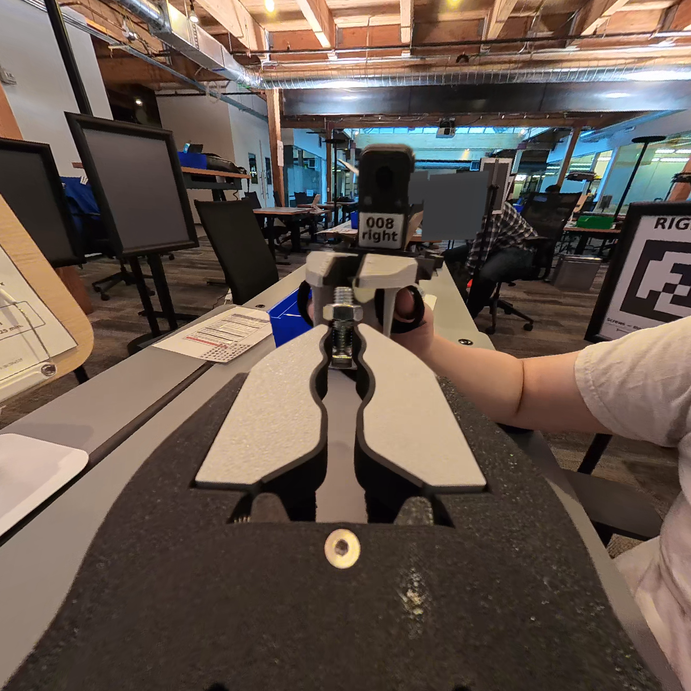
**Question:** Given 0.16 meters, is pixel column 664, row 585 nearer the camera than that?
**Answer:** no

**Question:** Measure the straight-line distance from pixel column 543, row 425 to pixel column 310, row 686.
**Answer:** 0.443 meters

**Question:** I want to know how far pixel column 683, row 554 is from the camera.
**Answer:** 0.257 meters

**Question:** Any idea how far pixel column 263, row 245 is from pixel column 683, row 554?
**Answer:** 1.606 meters

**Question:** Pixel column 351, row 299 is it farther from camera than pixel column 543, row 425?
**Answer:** no

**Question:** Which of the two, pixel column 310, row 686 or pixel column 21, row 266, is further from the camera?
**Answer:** pixel column 21, row 266

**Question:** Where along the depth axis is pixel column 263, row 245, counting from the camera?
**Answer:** 1.506 meters

